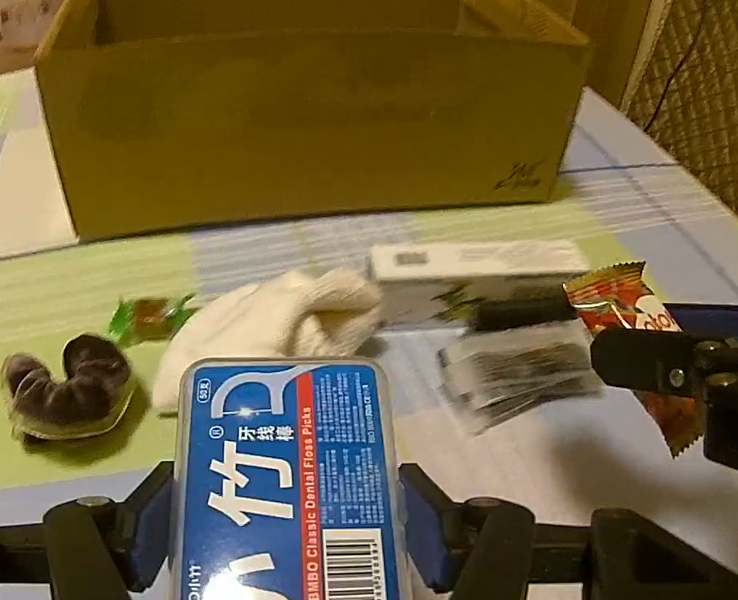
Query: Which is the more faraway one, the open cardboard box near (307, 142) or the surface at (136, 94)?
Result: The open cardboard box near (307, 142)
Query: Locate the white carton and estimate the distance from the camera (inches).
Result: (480, 279), 12 inches
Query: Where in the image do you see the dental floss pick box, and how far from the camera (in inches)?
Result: (287, 504), 5 inches
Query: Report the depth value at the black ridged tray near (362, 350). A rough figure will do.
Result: I can't find the black ridged tray in this picture.
